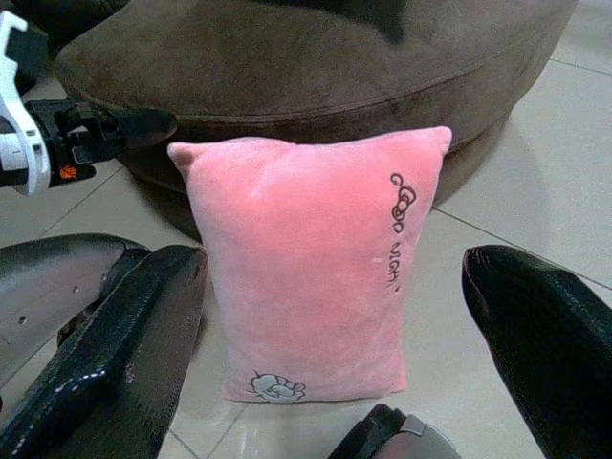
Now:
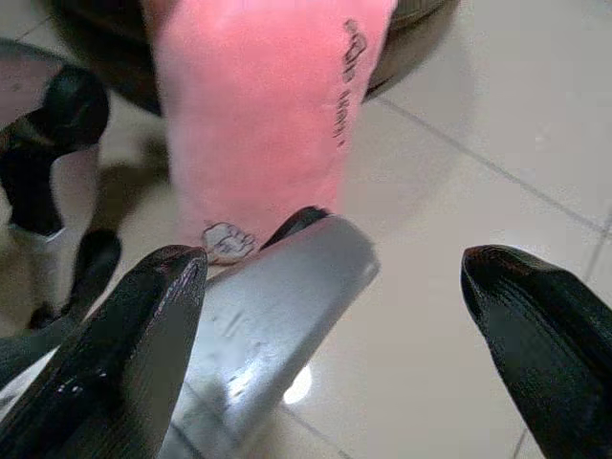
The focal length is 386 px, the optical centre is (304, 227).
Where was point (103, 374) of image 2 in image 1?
on the gripper
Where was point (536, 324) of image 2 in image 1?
on the gripper
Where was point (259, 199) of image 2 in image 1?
[308, 353]
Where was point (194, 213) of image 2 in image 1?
[241, 366]
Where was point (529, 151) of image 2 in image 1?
out of view
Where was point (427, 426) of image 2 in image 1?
out of view
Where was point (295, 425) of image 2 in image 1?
out of view
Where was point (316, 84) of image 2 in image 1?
[361, 242]
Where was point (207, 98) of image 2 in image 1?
[248, 262]
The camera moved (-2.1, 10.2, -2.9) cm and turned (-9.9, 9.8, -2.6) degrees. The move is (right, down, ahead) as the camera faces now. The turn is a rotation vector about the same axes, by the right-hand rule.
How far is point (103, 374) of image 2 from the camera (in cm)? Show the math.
In image 1: it moves with the camera, so can't triangulate
Depth by eye ≈ 5.8 cm
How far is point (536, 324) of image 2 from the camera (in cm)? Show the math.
In image 1: it moves with the camera, so can't triangulate
Depth by eye ≈ 7.2 cm
